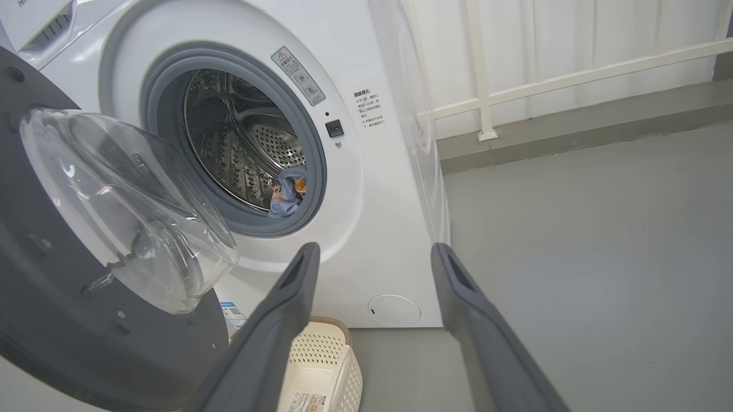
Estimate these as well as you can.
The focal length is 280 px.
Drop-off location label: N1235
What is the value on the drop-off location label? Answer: N1235
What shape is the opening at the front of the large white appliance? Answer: Round
nearer the camera? the text block seen at (367, 107) or point (136, 384) Answer: Point (136, 384)
How far is the basket seen at (326, 354) from me, looking through this camera, in centimetres? Answer: 52.8 centimeters
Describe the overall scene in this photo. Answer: A white front-loading washing machine stands open on a grey floor, with some blue and orange fabric inside its drum. A cream-coloured basket sits below the open door, and a white railing runs along the wall at the upper right. Two dark grey gripper fingers reach in from the bottom of the view.
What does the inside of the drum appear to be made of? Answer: Shiny metal
